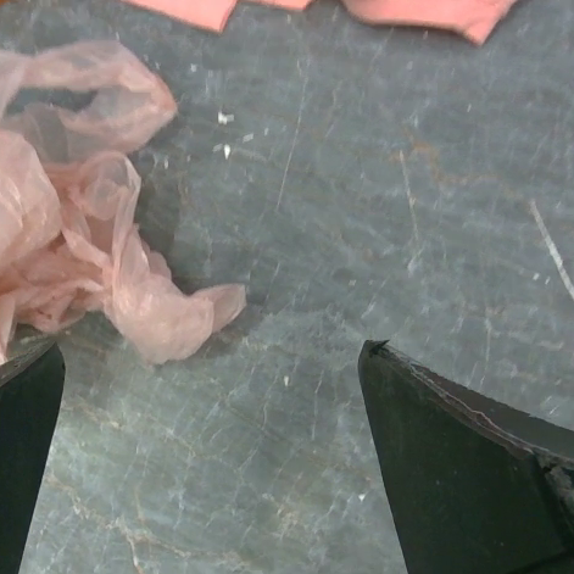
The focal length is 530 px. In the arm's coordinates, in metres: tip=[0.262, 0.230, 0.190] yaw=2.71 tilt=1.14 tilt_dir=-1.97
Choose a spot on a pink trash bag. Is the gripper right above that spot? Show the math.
Pink trash bag: at (7, 249)
Going straight down, the gripper lands at: (231, 394)
Error right in the image ≈ -0.097 m
Error up in the image ≈ 0.058 m
Image right, in the arm's axes = (cos(yaw), sin(yaw)) = (cos(2.71), sin(2.71)) = (-0.908, 0.418)
Image up, in the arm's axes = (-sin(yaw), cos(yaw)) = (-0.418, -0.908)
Move = error right · image right + error up · image up = -0.097 · (-0.908, 0.418) + 0.058 · (-0.418, -0.908) = (0.064, -0.093) m
Target = tip + move = (0.262, 0.230) + (0.064, -0.093) = (0.326, 0.137) m
Distance to move = √(0.064² + (-0.093)²) = 0.113 m
Lined up (within 0.02 m)? 0.113 ≥ 0.02, so no
